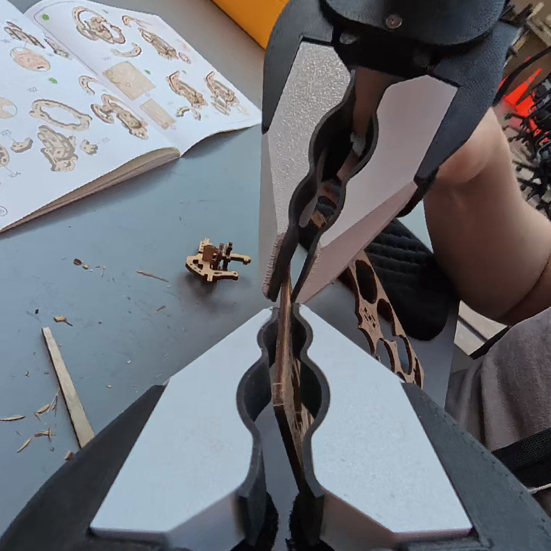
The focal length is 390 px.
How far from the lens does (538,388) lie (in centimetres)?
25.4

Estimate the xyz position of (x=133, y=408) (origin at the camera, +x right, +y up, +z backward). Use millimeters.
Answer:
(-32, -31, -87)

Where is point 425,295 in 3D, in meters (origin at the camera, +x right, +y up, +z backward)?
(0.132, -0.021, -0.343)

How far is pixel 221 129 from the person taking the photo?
0.35 metres

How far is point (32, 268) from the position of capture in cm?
19.7

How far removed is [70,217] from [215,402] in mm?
181

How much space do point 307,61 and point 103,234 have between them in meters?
0.14

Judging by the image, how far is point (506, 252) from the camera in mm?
348

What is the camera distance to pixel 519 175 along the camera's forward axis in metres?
4.67

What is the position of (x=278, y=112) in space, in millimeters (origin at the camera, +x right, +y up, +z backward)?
(2, 61, -169)

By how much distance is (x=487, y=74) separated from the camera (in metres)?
0.16

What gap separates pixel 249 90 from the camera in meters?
0.45

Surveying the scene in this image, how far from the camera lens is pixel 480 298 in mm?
385

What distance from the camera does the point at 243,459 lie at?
0.235ft
